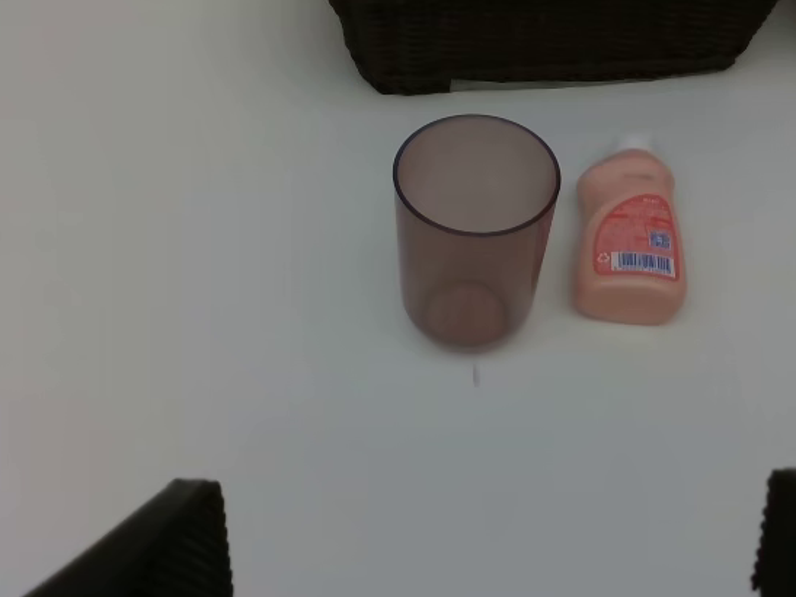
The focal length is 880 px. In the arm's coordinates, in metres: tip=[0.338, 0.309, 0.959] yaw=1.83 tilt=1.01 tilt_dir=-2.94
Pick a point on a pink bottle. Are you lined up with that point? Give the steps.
Pink bottle: at (630, 275)
Where the gripper would land if lowered straight down: below the picture
Error right in the picture ≈ 0.093 m
Error up in the picture ≈ 0.195 m
Picture right, in the arm's axes = (cos(yaw), sin(yaw)) = (cos(1.83), sin(1.83)) = (-0.256, 0.967)
Picture up, in the arm's axes = (-sin(yaw), cos(yaw)) = (-0.967, -0.256)
Move = error right × picture right + error up × picture up = 0.093 × (-0.256, 0.967) + 0.195 × (-0.967, -0.256) = (-0.212, 0.040) m
Goal = tip + move = (0.338, 0.309) + (-0.212, 0.040) = (0.126, 0.349) m
Length of the move = √((-0.212)² + 0.040²) = 0.216 m
Lined up (within 0.02 m)? 0.216 ≥ 0.02, so no
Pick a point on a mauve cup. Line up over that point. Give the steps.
Mauve cup: at (476, 179)
Where the gripper would land if lowered straight down: below the picture
Error right in the picture ≈ 0.015 m
Error up in the picture ≈ 0.206 m
Picture right, in the arm's axes = (cos(yaw), sin(yaw)) = (cos(1.83), sin(1.83)) = (-0.256, 0.967)
Picture up, in the arm's axes = (-sin(yaw), cos(yaw)) = (-0.967, -0.256)
Move = error right × picture right + error up × picture up = 0.015 × (-0.256, 0.967) + 0.206 × (-0.967, -0.256) = (-0.203, -0.038) m
Goal = tip + move = (0.338, 0.309) + (-0.203, -0.038) = (0.135, 0.271) m
Length of the move = √((-0.203)² + (-0.038)²) = 0.207 m
Lined up to begin with (within 0.02 m)? 0.207 ≥ 0.02, so no
